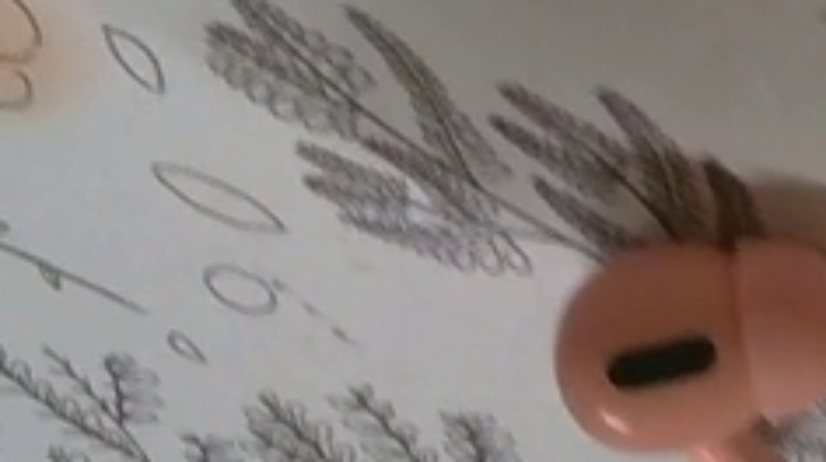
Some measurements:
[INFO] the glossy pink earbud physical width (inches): 0.8
